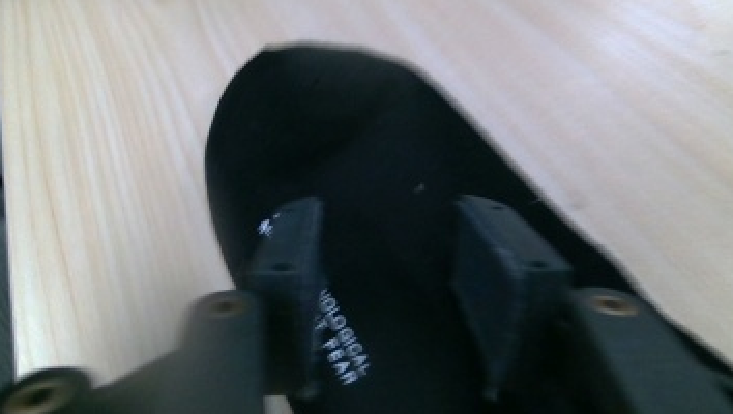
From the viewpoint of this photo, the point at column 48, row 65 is 6.9 inches away.
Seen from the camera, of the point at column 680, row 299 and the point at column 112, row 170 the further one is the point at column 112, row 170.
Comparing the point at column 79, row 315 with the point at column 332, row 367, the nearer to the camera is the point at column 332, row 367.
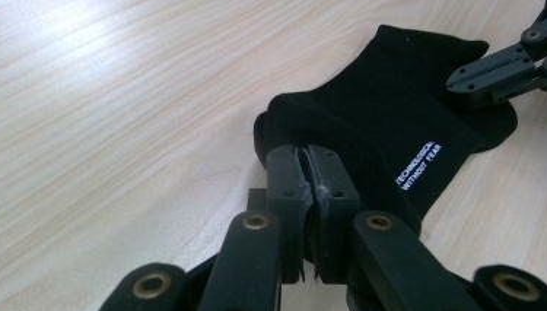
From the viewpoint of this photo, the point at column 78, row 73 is 6.8 inches away.
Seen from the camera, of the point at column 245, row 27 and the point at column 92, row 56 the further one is the point at column 245, row 27.
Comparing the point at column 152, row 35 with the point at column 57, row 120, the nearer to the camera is the point at column 57, row 120.
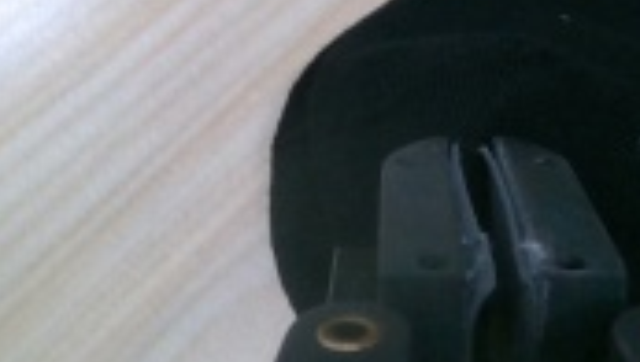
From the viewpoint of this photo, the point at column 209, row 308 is 5.4 inches away.
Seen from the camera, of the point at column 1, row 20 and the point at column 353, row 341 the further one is the point at column 1, row 20.
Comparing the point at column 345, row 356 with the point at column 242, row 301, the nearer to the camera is the point at column 345, row 356.
